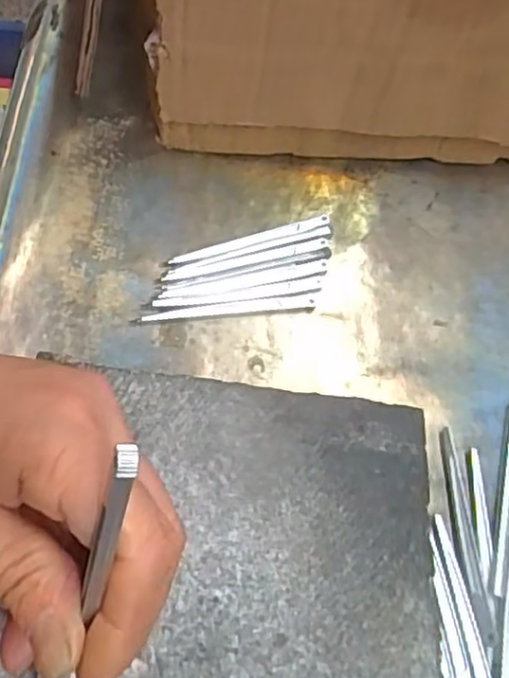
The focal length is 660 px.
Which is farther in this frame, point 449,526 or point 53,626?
point 449,526

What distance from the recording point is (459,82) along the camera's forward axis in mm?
317

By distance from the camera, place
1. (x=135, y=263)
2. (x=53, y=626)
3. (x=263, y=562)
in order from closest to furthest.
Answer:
1. (x=53, y=626)
2. (x=263, y=562)
3. (x=135, y=263)

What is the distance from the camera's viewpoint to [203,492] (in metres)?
0.24

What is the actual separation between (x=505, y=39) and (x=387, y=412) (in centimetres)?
17.8

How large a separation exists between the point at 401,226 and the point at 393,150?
0.04m

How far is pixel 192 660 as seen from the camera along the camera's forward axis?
0.732 ft

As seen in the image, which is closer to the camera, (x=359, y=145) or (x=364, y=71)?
(x=364, y=71)

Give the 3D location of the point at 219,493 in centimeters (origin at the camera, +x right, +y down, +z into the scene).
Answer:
(-1.3, 5.5, 24.4)

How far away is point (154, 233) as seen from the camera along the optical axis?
1.147 feet

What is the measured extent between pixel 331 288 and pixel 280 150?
0.09m

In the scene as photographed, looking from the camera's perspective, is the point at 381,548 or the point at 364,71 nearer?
the point at 381,548

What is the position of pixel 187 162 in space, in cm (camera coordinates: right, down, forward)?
(-3.9, -10.3, 37.1)

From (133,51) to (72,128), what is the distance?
0.237ft

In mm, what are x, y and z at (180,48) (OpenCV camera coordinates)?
(-35, -137, 296)

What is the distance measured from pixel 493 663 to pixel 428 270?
7.23 inches

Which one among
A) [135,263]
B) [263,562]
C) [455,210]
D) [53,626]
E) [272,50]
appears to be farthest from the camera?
[455,210]

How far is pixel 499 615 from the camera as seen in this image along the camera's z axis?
0.29 m

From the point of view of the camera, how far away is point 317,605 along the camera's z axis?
9.22 inches

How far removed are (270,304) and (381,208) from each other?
9.1 centimetres

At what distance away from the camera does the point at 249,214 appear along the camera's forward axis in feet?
1.19

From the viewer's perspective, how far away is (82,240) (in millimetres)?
341

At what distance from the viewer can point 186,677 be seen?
0.725 ft
